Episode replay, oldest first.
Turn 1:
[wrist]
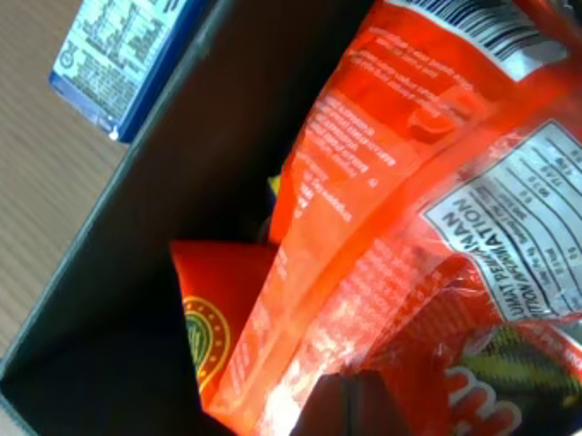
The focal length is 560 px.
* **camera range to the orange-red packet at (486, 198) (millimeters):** 104
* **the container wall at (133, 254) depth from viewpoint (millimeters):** 146
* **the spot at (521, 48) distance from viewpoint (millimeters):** 108
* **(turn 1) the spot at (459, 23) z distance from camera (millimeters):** 115
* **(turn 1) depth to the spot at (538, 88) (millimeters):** 104
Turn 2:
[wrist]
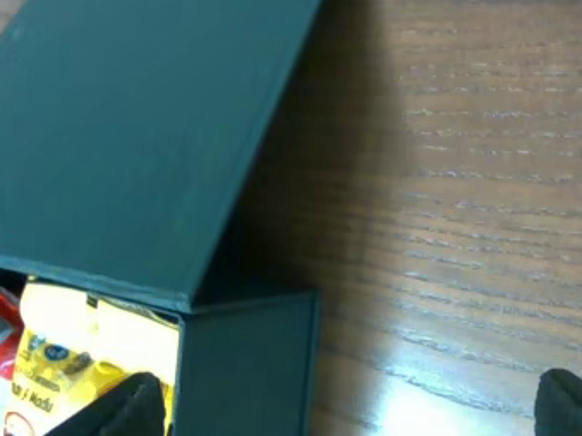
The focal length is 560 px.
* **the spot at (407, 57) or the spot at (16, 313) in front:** spot at (407, 57)
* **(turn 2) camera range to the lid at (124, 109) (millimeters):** 231
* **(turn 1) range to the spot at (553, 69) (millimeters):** 105
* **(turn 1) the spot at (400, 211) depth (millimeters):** 110
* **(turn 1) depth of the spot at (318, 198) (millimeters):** 122
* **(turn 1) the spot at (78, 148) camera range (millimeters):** 222
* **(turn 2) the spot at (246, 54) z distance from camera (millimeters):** 216
